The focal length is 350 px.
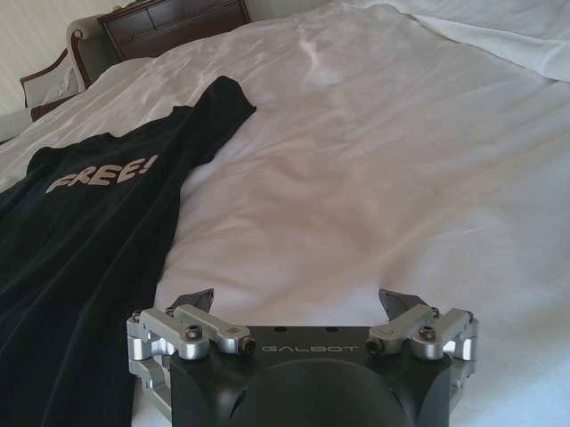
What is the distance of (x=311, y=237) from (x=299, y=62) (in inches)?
21.90

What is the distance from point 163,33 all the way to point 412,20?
105.56 inches

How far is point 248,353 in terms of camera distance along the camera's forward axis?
0.118 metres

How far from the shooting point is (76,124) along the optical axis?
2.748 feet

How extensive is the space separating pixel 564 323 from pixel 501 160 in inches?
5.95

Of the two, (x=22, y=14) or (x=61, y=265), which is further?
(x=22, y=14)

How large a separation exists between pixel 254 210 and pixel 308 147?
12.5 centimetres

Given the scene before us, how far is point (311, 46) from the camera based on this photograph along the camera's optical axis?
80.4cm

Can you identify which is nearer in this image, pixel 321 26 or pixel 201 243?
pixel 201 243

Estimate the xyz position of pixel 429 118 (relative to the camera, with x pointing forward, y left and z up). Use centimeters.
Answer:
(38.0, -16.4, 10.8)

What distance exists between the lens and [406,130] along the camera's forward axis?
37.7cm

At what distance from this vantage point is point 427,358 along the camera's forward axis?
11.4 cm

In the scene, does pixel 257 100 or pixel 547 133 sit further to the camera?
pixel 257 100

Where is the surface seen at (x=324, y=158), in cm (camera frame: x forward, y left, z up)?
(38.9, -4.9, 6.5)

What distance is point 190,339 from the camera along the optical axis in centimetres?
11.9

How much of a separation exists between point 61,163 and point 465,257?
2.220 ft

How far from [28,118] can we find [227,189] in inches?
133.55

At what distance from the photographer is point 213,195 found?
0.394 m

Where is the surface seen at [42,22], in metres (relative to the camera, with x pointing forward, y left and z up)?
(3.130, 2.161, 1.768)

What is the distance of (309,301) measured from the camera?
0.244 meters

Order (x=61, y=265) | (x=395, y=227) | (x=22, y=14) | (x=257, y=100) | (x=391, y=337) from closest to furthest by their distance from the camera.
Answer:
1. (x=391, y=337)
2. (x=395, y=227)
3. (x=61, y=265)
4. (x=257, y=100)
5. (x=22, y=14)

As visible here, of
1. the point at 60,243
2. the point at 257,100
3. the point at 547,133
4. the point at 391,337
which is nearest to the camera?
the point at 391,337

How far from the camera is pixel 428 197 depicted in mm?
284
